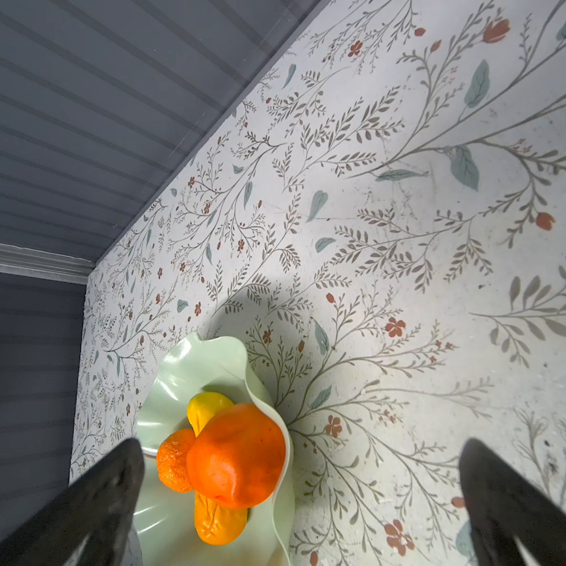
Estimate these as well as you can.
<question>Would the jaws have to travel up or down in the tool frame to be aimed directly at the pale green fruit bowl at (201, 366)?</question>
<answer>You'd move down.</answer>
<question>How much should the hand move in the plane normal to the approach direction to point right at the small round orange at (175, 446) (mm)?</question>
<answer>The alignment correction needed for the small round orange at (175, 446) in the tool frame is 118 mm to the left and 183 mm down.</answer>
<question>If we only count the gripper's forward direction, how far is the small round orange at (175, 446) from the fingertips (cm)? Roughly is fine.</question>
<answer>14 cm along the approach axis.</answer>
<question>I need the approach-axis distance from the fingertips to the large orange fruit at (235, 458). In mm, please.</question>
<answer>91 mm.</answer>
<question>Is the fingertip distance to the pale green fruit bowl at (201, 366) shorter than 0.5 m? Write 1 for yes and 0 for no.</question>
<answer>1</answer>
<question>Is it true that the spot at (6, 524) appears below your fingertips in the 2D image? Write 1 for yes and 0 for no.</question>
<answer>1.</answer>
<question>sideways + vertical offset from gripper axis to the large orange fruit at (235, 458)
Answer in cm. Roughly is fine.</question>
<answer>Move 5 cm to the left and 13 cm down.</answer>
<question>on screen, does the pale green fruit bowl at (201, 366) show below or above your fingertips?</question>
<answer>In the photo, the pale green fruit bowl at (201, 366) is above the fingertips.</answer>
